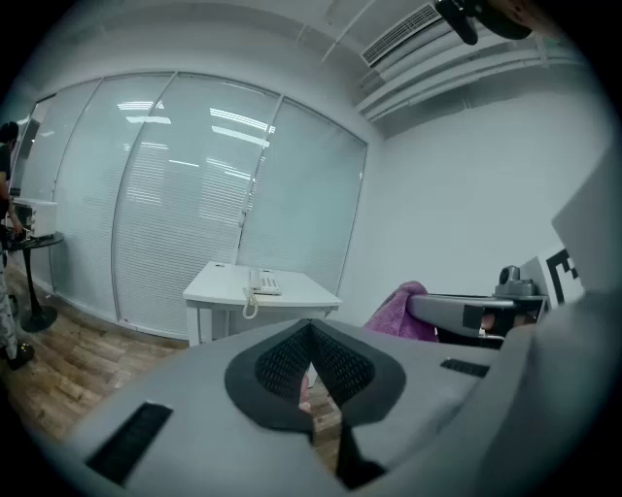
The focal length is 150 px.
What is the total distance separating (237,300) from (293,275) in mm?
683

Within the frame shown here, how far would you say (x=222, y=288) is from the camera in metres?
0.63

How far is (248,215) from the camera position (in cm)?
112.0

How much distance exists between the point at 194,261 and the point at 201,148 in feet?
3.01

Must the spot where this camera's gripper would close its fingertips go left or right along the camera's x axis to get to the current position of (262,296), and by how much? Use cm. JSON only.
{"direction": "left", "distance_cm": 25.3}

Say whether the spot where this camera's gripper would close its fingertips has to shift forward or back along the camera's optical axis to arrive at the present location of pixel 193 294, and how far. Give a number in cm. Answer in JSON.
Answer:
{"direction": "forward", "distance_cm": 38.3}

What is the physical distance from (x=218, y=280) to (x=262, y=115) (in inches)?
56.33

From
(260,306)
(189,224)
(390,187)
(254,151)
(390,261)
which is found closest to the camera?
(260,306)

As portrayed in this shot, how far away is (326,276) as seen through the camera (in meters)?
1.52

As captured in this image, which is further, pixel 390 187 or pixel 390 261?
pixel 390 187

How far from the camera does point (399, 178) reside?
1.39m

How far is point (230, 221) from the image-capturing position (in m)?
1.06

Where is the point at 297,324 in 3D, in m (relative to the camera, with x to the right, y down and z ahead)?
(-0.011, 0.054, 0.096)

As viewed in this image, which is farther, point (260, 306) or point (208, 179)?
point (208, 179)

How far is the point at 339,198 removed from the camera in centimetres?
147.0

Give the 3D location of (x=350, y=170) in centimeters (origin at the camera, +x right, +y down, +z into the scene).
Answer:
(40.8, -86.5, 148.9)

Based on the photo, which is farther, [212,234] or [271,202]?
[271,202]

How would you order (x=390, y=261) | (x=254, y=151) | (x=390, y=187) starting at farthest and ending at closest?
(x=390, y=187)
(x=390, y=261)
(x=254, y=151)

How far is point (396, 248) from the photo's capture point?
129.6 cm

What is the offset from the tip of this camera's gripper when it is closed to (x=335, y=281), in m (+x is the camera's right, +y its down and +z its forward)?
(0.237, 0.319, 1.470)

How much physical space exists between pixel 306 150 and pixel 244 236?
98.1 cm

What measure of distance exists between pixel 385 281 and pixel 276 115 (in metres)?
1.89

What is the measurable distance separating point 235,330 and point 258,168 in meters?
1.40

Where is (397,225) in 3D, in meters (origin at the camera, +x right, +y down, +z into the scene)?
(0.834, -0.224, 1.326)

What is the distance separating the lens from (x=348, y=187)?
1.50 metres

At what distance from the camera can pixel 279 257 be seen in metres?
1.28

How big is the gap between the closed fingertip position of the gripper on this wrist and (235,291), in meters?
0.68
